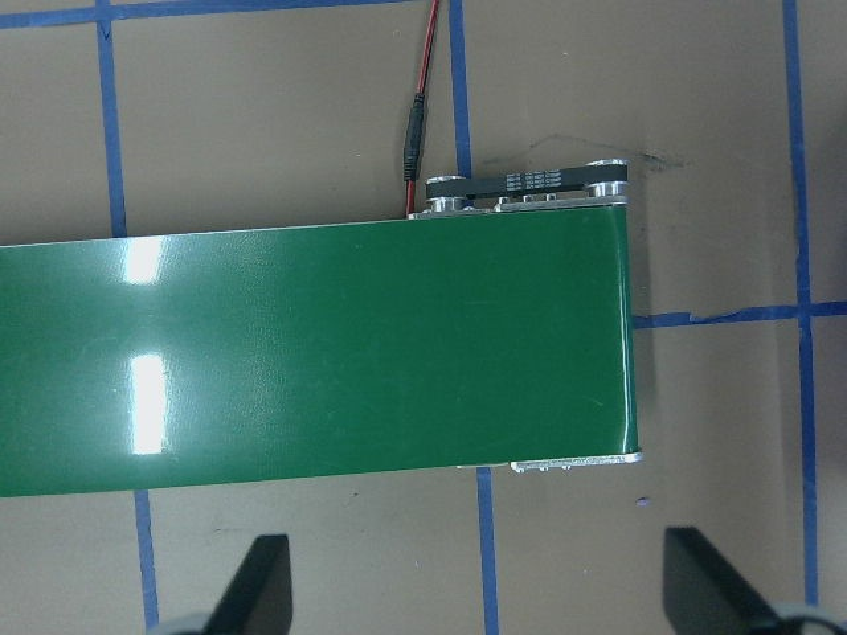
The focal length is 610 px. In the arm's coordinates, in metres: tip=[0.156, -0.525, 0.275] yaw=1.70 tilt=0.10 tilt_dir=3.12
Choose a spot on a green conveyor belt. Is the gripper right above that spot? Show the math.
Green conveyor belt: at (319, 356)
Spot straight below the gripper: (442, 415)
Gap right in the picture ≈ -0.074 m
Gap up in the picture ≈ 0.037 m
Picture right, in the arm's axes = (cos(yaw), sin(yaw)) = (cos(1.70), sin(1.70)) = (-0.129, 0.992)
Picture up, in the arm's axes = (-sin(yaw), cos(yaw)) = (-0.992, -0.129)
Move = gap right × picture right + gap up × picture up = -0.074 × (-0.129, 0.992) + 0.037 × (-0.992, -0.129) = (-0.027, -0.078) m
Goal = tip + move = (0.156, -0.525) + (-0.027, -0.078) = (0.129, -0.603) m
Length of the move = √((-0.027)² + (-0.078)²) = 0.083 m
Lined up (within 0.02 m)? 0.083 ≥ 0.02, so no
